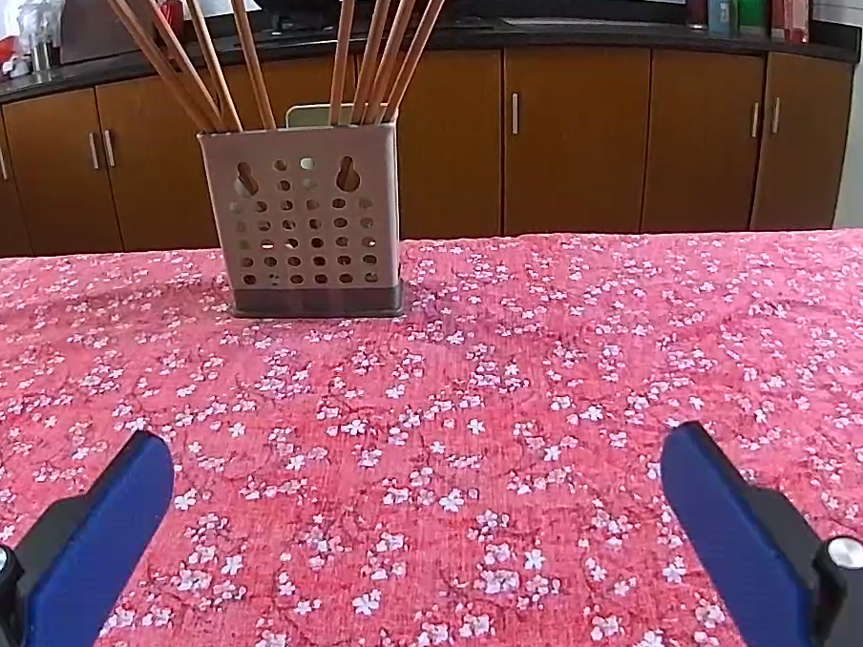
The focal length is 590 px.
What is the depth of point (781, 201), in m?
1.611
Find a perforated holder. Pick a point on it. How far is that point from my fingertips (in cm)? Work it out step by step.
Where the fingertips would meet: pixel (423, 425), depth ≈ 12.9 cm
Perforated holder: pixel (305, 205), depth ≈ 39.2 cm
Forward = object depth − fingertip depth = 39.2 − 12.9 = 26.3 cm
Right of the fingertips ≈ -7.8 cm
Down from the fingertips ≈ -7.5 cm
Total distance = √(forward² + right² + down²) = √(26.3² + (-7.8)² + (-7.5)²) = 28.4 cm
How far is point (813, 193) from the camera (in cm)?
159.8
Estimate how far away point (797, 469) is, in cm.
25.0
